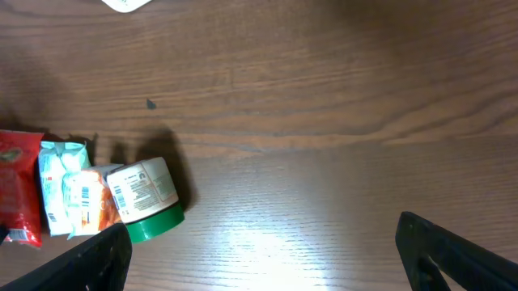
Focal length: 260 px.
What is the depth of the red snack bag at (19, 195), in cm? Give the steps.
True size ≈ 14.9 cm
Edges: (19, 241), (21, 132)
Size in the image = √((21 − 19)² + (241 − 132)²) = 109 px
Distance = focal length × true size / size in the image = 260 × 14.9 / 109 = 35.5 cm
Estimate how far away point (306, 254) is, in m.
0.32
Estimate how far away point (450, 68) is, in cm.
28.3
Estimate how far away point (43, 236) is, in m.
0.38
